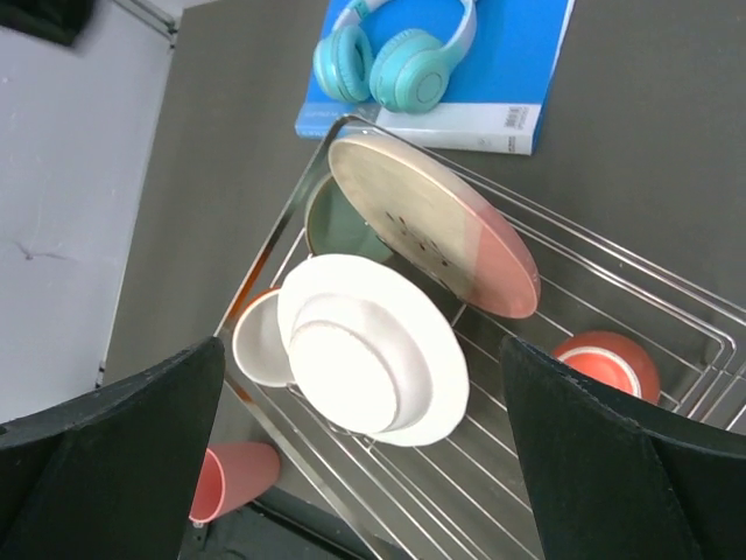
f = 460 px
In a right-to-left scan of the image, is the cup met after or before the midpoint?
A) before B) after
B
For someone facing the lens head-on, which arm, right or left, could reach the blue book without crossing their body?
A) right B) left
B
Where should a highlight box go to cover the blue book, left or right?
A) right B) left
A
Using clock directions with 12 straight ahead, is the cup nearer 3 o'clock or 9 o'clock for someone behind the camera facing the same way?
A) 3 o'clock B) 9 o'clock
B
